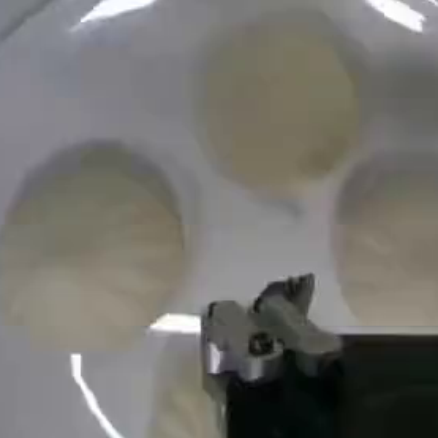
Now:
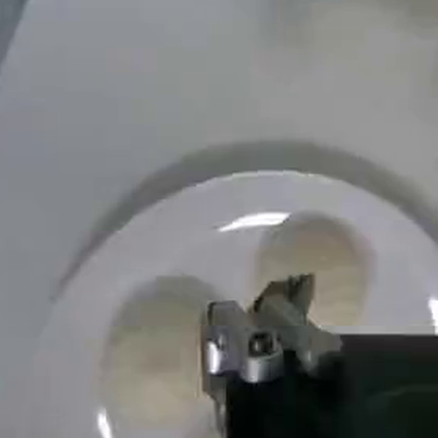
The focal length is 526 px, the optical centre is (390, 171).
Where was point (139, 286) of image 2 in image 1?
[35, 160]
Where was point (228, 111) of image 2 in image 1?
out of view
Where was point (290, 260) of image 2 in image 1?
[243, 85]
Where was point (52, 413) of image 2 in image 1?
out of view
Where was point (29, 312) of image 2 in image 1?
out of view
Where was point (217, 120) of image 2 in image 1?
out of view
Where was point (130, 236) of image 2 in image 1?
out of view
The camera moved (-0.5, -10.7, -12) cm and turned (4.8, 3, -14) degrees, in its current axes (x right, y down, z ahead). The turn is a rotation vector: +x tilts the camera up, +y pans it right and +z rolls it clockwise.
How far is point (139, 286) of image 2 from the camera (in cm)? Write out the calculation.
Same point in image 1: (35, 160)
Lens distortion: too large to triangulate
Depth by eye ~ 35.9 cm
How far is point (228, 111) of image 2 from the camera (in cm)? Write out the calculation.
Same point in image 1: out of view, so can't triangulate
Depth by eye ~ 39.3 cm
